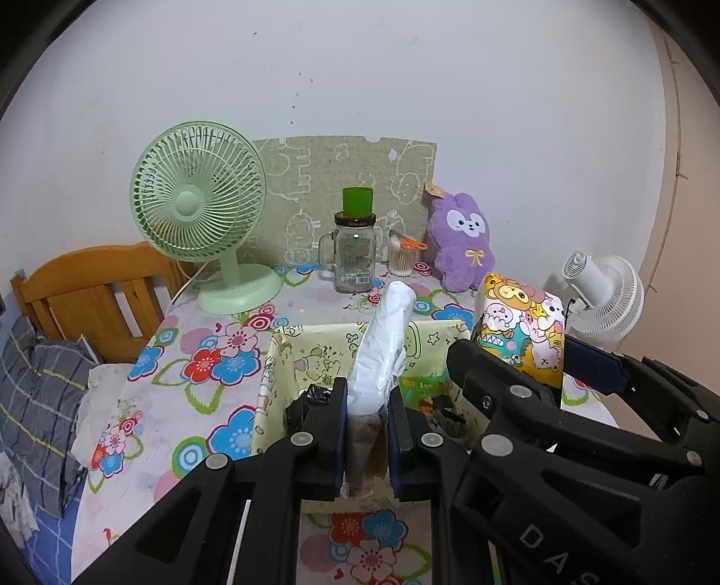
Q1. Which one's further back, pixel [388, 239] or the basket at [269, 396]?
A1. Pixel [388, 239].

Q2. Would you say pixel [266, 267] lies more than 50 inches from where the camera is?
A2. No.

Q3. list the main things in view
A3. fans, mug jar, purple plush toy, cartoon-print box, fabric-lined bin, white plastic wrapper, wooden chair, gripper

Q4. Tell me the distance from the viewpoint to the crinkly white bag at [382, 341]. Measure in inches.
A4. Approx. 4.5 inches.

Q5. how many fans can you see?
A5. there are two fans.

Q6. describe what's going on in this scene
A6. a black gripper is holding a crumpled white plastic wrapper over a pale yellow bin on a table with a flowery cloth. behind it are a green fan, a jar with a handle and a purple plush toy against a pale wall. a wooden chair back and some plaid fabric are off to the left.

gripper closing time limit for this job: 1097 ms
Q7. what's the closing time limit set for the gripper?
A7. 1097 ms

